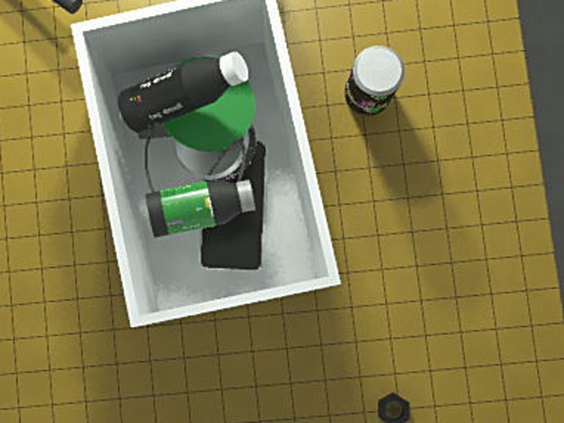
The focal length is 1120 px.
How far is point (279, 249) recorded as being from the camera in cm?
127.5

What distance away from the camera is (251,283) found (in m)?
1.271

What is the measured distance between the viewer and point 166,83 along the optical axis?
3.561 feet

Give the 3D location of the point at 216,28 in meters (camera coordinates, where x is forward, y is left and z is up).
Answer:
(1.182, 0.069, 0.195)

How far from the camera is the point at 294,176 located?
127.9 cm

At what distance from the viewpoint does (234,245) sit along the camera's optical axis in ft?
4.155

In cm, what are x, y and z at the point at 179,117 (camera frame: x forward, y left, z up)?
(114.6, 10.5, 9.7)

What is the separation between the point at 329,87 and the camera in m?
1.294

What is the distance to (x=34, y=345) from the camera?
1.265m

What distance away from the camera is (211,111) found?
1155 millimetres

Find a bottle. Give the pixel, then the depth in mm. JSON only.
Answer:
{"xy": [197, 205], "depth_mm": 1086}
